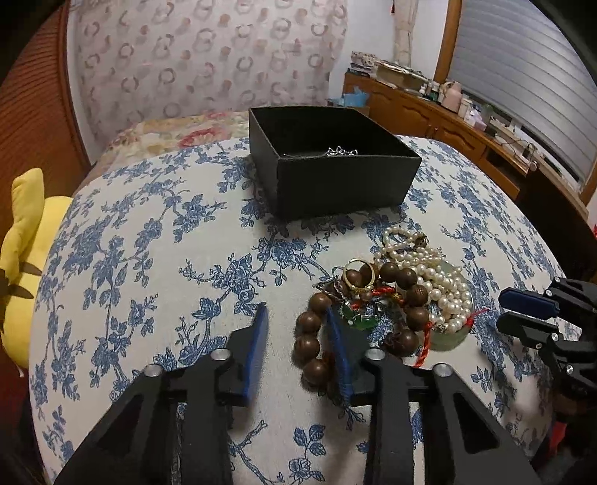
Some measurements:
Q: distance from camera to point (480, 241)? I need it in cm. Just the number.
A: 19.5
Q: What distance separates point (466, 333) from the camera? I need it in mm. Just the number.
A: 122
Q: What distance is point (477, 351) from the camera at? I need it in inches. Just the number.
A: 4.7
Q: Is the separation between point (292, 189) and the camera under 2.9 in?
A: no
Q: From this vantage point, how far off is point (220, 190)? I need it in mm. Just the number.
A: 199
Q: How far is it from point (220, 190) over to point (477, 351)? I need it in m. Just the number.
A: 0.256
